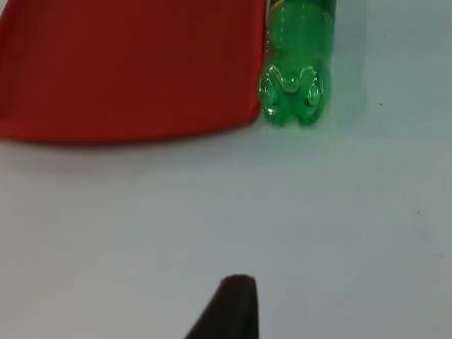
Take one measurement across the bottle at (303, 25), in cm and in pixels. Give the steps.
True span ≈ 5.8 cm
Endpoints: (266, 23), (334, 27)
Span in pixels = √((334 − 266)² + (27 − 23)²) = 68 px
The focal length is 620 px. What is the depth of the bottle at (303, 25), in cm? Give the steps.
Distance from the camera = focal length × true span / span in pixels = 620 × 5.8 / 68 = 52.9 cm
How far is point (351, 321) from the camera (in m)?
0.405
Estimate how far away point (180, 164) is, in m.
0.497
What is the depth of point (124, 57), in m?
0.580
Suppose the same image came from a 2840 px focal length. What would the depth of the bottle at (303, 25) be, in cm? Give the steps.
Distance from the camera = focal length × true span / span in pixels = 2840 × 5.8 / 68 = 242.2 cm
